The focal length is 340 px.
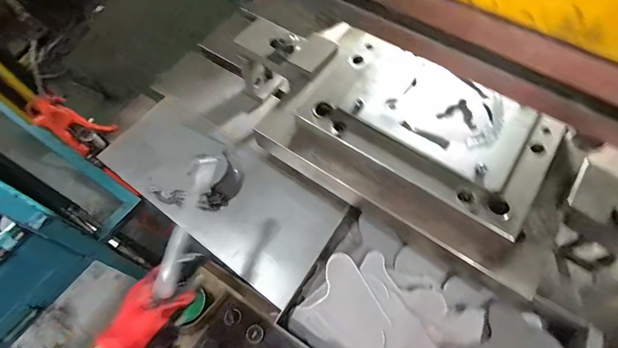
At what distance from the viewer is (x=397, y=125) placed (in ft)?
1.575

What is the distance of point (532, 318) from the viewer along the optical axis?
50.1 centimetres

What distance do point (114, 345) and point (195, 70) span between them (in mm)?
575

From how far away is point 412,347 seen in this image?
485 millimetres

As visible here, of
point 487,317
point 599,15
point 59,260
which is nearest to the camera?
point 599,15

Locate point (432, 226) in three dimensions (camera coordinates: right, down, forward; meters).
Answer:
(0.174, 0.074, 0.485)

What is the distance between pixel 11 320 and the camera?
70.7 centimetres

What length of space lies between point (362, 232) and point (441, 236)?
13.1 centimetres

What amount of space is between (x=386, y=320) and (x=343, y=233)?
0.519 ft

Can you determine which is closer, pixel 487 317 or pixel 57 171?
pixel 487 317

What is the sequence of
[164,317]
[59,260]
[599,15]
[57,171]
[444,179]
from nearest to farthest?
1. [599,15]
2. [164,317]
3. [444,179]
4. [59,260]
5. [57,171]

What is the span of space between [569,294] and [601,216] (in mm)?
182

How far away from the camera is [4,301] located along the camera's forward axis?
672 millimetres

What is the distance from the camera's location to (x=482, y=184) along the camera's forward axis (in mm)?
431

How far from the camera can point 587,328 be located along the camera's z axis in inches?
19.59

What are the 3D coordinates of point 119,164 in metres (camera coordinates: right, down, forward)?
(-0.394, -0.020, 0.715)

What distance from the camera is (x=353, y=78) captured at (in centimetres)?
51.8

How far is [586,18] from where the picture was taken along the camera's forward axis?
0.123 meters

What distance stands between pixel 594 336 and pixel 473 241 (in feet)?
0.760

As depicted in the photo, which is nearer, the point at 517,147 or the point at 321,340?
the point at 517,147

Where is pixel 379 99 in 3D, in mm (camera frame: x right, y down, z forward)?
(101, -107, 495)

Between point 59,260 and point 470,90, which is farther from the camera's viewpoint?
point 59,260

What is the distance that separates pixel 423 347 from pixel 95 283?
1307mm
